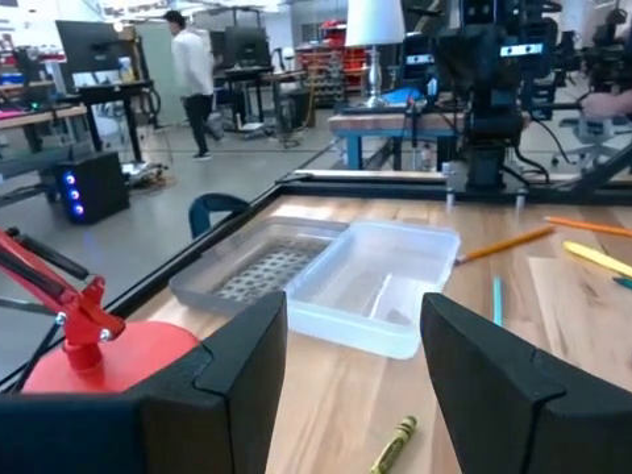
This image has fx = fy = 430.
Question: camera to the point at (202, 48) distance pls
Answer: 4619 mm.

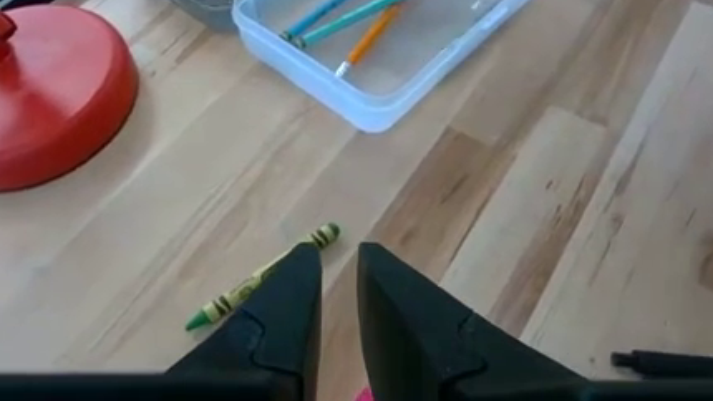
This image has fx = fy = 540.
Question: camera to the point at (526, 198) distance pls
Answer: 307 mm.

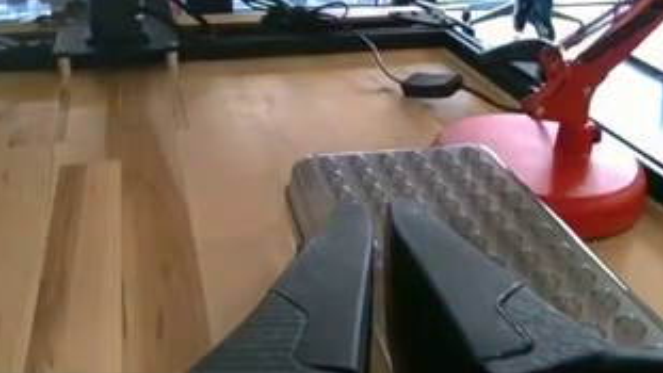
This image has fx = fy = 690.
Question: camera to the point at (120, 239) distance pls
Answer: 423 mm.

